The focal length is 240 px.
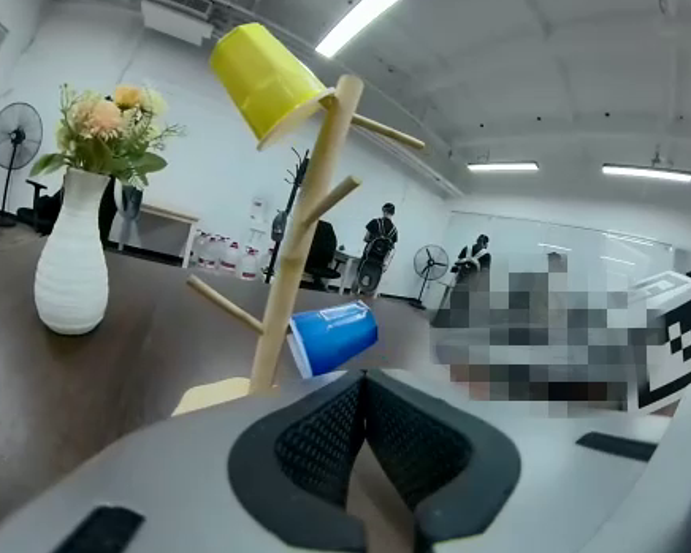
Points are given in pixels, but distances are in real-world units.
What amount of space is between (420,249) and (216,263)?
3.93 meters

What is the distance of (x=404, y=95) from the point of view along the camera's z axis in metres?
3.37

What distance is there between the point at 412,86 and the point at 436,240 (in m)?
3.25

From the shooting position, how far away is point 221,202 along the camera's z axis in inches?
112.26

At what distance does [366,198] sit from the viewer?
3.98m

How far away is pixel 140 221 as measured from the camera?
2439 millimetres

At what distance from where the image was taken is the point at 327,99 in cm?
15.3

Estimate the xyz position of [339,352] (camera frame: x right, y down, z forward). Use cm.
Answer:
(-0.5, 6.5, 20.2)

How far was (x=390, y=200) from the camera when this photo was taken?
426.4cm

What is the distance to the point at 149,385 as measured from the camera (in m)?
0.21

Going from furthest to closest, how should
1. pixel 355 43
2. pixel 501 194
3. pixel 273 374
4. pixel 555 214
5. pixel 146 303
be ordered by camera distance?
pixel 501 194 → pixel 555 214 → pixel 355 43 → pixel 146 303 → pixel 273 374

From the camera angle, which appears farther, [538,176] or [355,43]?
[538,176]

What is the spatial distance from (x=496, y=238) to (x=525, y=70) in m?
2.98

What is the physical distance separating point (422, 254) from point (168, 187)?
15.092ft

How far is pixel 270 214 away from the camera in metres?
3.22

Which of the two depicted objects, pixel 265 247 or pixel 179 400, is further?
pixel 265 247

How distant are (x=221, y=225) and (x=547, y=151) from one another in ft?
18.04

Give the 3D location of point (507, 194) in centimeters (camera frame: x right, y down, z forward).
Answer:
(327.1, -161.5, 403.8)

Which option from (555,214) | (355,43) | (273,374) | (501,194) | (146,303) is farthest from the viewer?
(501,194)

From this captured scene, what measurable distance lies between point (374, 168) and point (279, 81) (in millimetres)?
4218

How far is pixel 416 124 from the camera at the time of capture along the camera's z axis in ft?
12.85

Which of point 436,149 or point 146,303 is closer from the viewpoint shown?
point 146,303

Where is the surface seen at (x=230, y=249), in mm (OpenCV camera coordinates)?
(-1411, -313, 2780)
